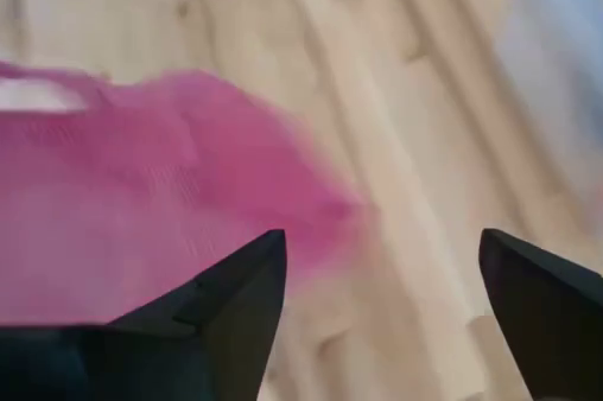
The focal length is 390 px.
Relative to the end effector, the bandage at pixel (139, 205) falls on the left.
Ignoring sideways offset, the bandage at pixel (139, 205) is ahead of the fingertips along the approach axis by 236 mm.
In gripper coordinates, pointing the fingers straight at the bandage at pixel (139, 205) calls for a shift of 211 mm to the left and 90 mm down.
